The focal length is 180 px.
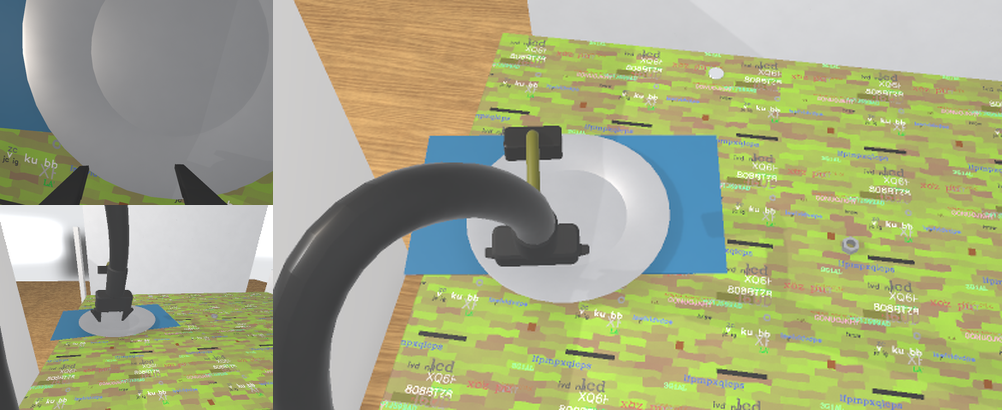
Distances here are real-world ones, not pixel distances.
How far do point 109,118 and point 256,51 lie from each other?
0.461 ft

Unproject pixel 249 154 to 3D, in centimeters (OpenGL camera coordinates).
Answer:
(9.9, -4.6, -16.1)

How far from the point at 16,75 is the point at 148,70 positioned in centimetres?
12.5

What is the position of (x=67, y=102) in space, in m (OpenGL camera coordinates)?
(-0.062, -0.001, -0.162)

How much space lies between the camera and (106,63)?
0.163 m

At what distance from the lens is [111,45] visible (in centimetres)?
16.1

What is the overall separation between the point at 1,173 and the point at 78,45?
154 mm

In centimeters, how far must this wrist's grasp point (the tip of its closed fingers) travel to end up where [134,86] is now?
6.9

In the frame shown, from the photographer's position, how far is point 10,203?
0.632 feet

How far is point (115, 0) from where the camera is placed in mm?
156

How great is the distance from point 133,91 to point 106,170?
7.6cm

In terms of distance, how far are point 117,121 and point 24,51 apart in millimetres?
100

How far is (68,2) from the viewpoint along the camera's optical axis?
151mm

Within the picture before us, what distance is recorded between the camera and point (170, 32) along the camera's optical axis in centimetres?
15.7

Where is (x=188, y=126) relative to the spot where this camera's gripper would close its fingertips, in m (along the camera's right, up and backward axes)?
(0.051, 0.024, -0.036)

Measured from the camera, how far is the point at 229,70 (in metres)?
0.159

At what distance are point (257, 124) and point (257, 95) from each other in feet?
0.084

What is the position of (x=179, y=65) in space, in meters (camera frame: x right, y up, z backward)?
(0.038, 0.032, -0.161)

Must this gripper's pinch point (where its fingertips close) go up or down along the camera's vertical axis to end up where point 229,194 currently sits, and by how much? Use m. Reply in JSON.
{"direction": "down", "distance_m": 0.045}

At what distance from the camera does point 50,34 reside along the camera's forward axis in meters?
0.155

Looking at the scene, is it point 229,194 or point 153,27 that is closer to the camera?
point 153,27

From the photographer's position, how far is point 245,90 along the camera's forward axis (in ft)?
0.528

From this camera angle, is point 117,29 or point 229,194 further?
point 229,194
